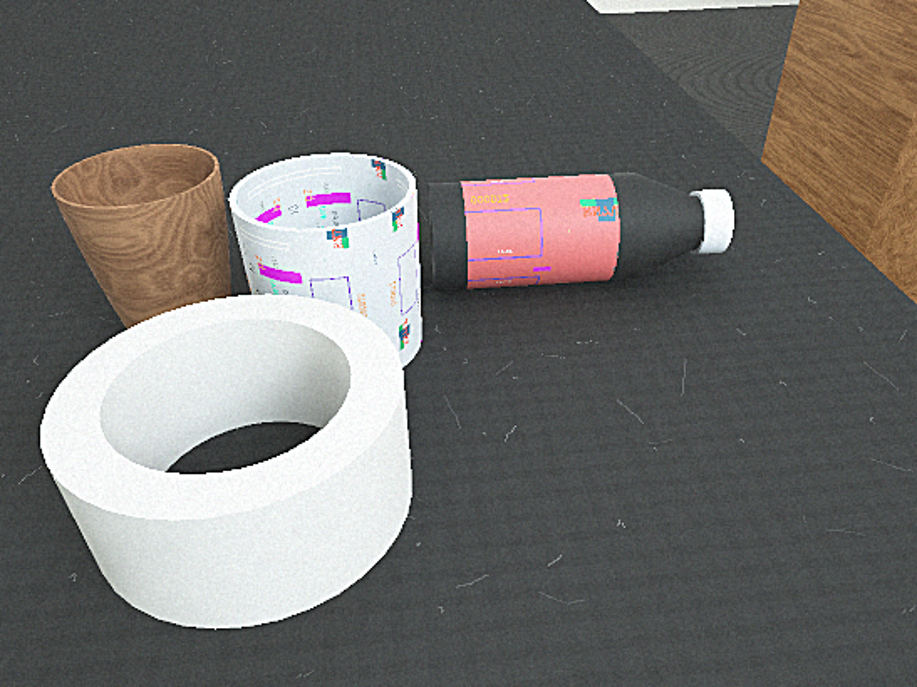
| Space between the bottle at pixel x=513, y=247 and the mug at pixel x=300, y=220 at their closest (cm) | 1.1 |
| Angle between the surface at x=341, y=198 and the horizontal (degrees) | 89 |
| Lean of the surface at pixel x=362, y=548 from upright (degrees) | 0 |
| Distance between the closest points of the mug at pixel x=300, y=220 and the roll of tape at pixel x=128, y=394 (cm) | 0.5 |
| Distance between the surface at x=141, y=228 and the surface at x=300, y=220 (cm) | 6.9 |
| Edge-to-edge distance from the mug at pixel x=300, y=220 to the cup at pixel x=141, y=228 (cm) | 1.1 |
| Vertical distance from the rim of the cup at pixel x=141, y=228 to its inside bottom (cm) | 7.1 |
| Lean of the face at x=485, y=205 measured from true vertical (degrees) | 60 |
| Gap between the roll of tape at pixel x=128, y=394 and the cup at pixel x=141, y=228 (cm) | 3.7 |
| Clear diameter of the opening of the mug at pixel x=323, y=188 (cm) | 6.6 |
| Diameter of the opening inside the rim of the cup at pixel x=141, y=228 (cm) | 6.1 |
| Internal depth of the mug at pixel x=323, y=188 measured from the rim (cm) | 6.8 |
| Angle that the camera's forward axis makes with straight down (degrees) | 54 |
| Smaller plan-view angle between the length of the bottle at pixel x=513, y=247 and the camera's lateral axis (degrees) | 5 |
